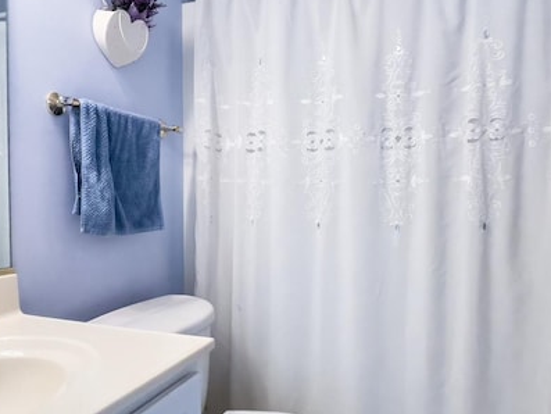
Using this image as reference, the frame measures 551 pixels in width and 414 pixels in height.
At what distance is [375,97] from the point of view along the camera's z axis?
149cm

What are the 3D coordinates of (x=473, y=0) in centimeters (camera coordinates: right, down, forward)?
(63, -65, 139)

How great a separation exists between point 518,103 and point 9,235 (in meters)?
1.51

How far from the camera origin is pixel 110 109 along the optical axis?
4.24 ft

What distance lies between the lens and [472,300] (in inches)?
54.7

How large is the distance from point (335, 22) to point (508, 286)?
3.44 ft

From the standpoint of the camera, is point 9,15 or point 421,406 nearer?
point 9,15

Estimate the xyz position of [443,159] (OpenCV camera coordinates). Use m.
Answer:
(0.55, -0.16, 1.43)

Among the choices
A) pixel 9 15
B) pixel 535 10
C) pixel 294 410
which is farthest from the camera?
pixel 294 410

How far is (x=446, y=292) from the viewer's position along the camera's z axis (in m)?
1.44

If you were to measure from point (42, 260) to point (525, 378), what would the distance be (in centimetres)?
150

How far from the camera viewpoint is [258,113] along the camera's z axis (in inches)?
63.6

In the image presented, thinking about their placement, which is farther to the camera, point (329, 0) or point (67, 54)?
point (329, 0)

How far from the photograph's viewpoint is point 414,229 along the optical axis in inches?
57.2

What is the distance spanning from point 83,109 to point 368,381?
1280 millimetres

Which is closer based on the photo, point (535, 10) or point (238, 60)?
point (535, 10)

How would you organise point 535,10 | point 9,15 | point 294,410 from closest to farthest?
point 9,15 < point 535,10 < point 294,410

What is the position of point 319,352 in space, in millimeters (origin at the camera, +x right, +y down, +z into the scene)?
(162, 532, 1573)

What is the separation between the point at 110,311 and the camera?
1389 mm

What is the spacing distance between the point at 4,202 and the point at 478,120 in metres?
1.38

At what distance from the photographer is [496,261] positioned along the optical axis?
1382 millimetres

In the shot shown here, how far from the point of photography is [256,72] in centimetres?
162

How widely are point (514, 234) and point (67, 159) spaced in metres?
1.38
